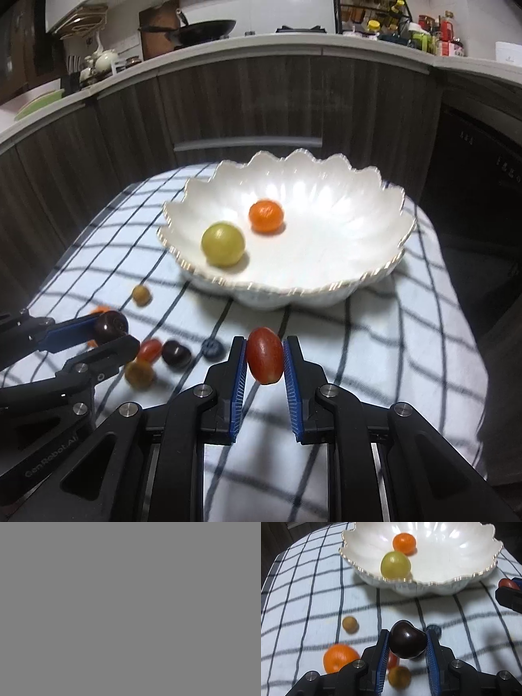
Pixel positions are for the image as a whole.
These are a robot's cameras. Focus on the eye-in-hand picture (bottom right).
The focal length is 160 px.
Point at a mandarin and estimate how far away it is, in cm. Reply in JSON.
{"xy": [404, 543], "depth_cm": 28.3}
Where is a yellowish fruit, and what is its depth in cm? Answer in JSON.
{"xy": [399, 677], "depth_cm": 15.3}
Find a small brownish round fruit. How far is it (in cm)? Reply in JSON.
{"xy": [350, 624], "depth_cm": 20.3}
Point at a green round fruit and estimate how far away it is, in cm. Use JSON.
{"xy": [395, 567], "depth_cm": 22.9}
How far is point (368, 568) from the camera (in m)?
0.267
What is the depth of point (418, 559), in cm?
29.6
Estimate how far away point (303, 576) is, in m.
0.285
